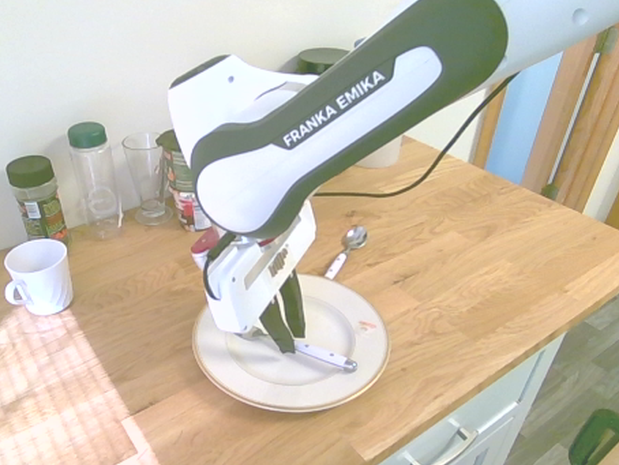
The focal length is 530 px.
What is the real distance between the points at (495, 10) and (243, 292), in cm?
34.1
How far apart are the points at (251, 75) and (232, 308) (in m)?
0.225
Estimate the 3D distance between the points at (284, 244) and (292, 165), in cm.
24.3
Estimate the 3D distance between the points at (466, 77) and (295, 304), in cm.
38.8
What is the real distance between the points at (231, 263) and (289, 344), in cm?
16.7
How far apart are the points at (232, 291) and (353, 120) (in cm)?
24.1
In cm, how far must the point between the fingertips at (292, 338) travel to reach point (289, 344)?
2.4
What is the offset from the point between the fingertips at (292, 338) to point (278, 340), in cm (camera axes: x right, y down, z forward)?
-1.9, -0.1, -1.9
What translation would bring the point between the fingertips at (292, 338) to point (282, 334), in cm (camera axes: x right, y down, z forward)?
-1.4, -0.9, -3.3
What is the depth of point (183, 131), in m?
0.513
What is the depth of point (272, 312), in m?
0.622
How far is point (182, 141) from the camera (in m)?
0.525
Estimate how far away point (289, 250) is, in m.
0.630
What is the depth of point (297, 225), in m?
0.644
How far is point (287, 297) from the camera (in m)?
0.658
